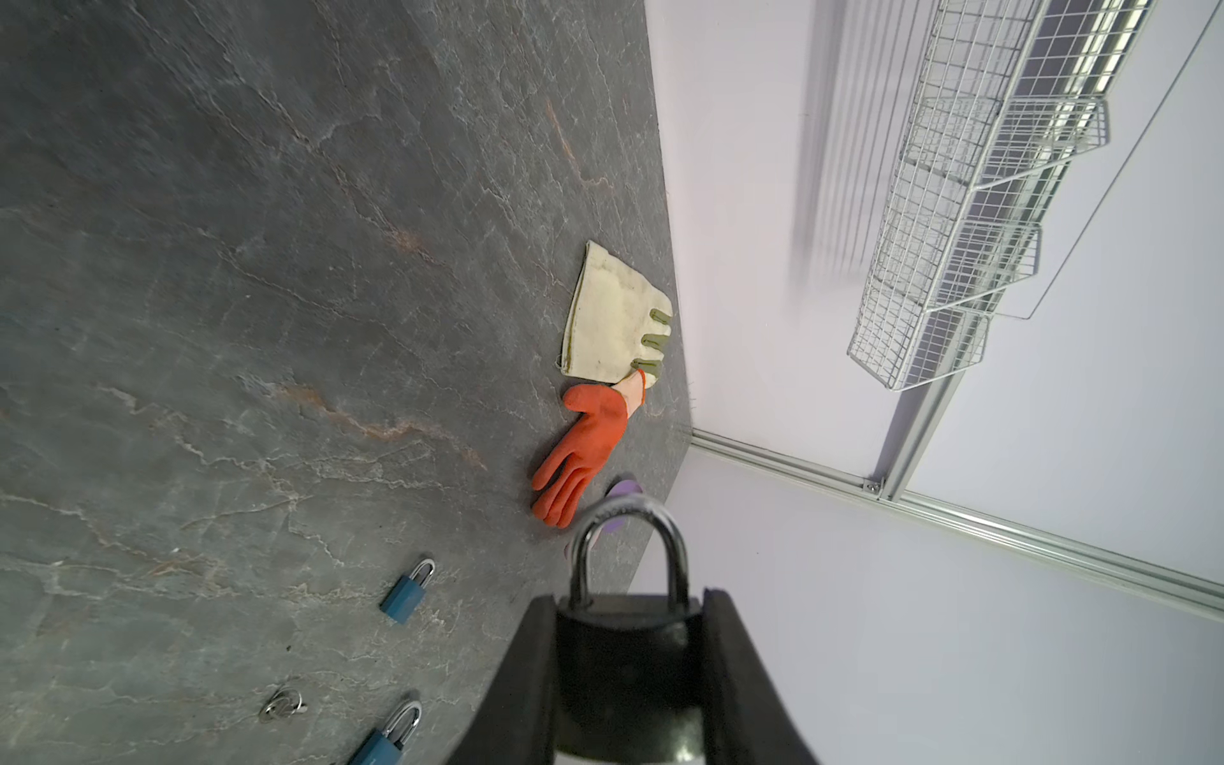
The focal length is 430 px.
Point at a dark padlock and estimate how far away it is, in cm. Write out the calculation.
Pixel: (626, 639)
Opposite edges: (556, 628), (700, 628)
Size in the image = 700 - 556 = 144 px
Physical size ≈ 2.8 cm
Distance = focal length × physical size / size in the image = 430 × 2.8 / 144 = 8.4 cm
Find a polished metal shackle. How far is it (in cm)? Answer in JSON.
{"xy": [639, 505], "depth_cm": 9.4}
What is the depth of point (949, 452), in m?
0.700
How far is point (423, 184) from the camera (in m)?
0.266
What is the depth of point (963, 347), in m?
0.547
